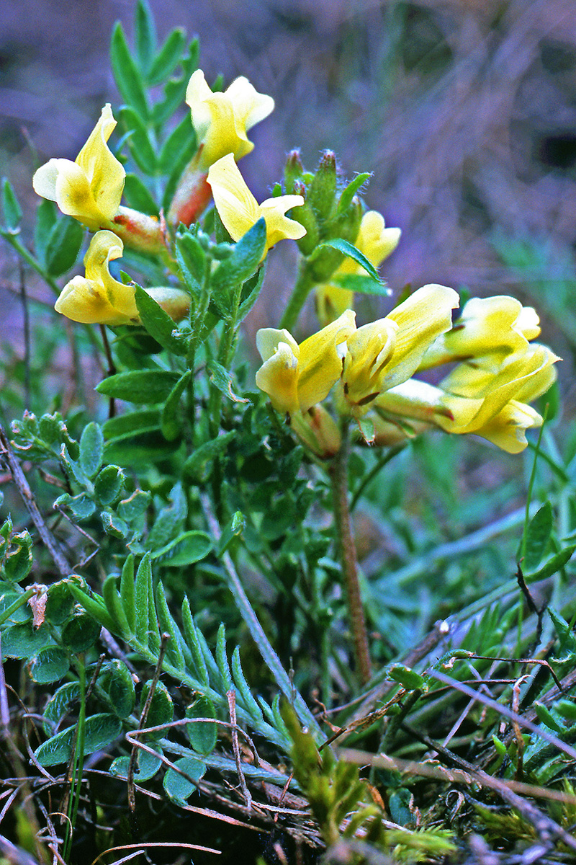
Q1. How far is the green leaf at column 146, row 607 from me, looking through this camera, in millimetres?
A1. Approx. 174 millimetres

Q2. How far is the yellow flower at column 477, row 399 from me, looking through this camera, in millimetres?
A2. Approx. 194 millimetres

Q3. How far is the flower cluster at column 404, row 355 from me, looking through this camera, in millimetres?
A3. Approx. 182 millimetres

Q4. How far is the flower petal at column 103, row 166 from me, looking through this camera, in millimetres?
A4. Approx. 179 millimetres

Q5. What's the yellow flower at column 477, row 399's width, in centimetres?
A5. Approx. 1.5 centimetres

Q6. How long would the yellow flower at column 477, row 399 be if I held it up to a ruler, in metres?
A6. Approx. 0.036 metres

